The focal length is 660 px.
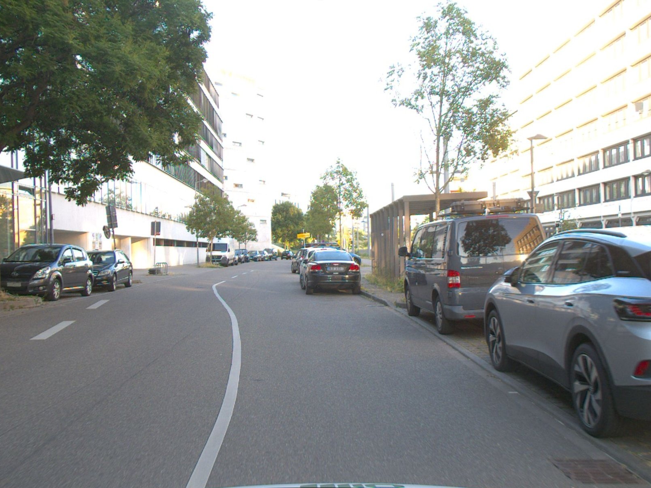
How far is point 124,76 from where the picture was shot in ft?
45.8

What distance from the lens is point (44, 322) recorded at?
44.5ft

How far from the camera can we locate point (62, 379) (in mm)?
7597

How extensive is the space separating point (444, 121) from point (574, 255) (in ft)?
32.9

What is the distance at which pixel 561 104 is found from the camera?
75.5 meters

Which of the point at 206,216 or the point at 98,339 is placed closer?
the point at 98,339

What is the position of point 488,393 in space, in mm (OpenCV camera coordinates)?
(1704, 1484, 6878)

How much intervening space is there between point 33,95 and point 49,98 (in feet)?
3.52

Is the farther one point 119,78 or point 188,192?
point 188,192

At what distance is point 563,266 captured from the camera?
6.31 m

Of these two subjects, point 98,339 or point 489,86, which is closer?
point 98,339

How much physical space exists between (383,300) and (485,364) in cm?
933

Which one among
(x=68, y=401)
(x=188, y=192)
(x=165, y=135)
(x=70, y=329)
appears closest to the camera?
(x=68, y=401)

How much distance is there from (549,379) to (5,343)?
8.34 metres

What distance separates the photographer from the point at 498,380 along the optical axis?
7704 mm

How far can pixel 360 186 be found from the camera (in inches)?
1733

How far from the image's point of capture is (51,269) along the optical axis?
18.3 m

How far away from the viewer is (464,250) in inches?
422

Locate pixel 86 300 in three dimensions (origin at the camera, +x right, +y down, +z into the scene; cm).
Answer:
(-722, 162, 1978)

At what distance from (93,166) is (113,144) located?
152 inches

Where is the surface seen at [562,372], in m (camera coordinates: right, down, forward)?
(2.17, 1.12, 6.04)

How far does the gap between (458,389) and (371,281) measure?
17.6 metres

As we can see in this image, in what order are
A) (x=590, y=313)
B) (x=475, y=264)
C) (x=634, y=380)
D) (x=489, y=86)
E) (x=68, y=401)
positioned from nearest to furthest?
(x=634, y=380)
(x=590, y=313)
(x=68, y=401)
(x=475, y=264)
(x=489, y=86)
